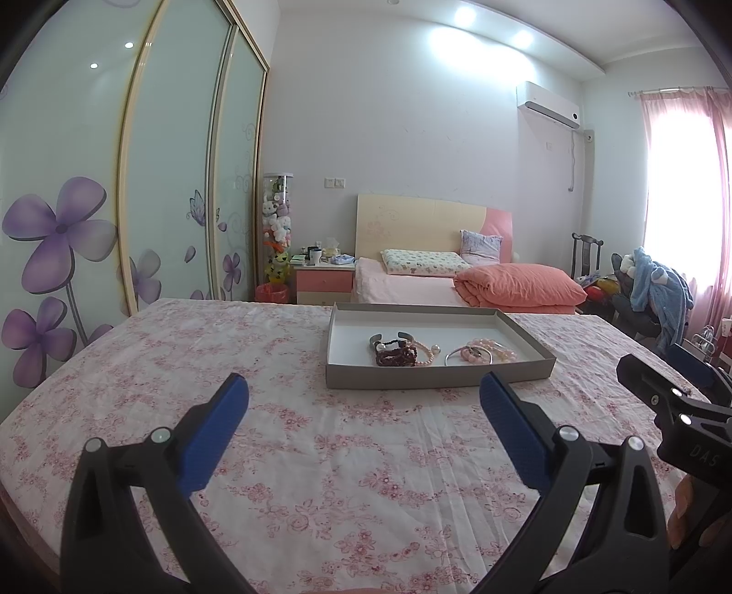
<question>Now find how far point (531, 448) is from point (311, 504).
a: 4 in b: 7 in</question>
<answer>b: 7 in</answer>
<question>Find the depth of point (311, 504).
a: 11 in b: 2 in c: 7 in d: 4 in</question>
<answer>c: 7 in</answer>
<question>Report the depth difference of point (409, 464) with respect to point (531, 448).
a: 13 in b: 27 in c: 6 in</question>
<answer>c: 6 in</answer>
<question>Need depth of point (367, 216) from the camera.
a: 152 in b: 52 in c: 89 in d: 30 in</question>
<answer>c: 89 in</answer>
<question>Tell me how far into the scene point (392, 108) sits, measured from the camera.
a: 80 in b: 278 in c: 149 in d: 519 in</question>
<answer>a: 80 in</answer>
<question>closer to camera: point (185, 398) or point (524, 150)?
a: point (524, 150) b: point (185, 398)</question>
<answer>b: point (185, 398)</answer>
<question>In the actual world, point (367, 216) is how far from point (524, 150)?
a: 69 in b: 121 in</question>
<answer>a: 69 in</answer>
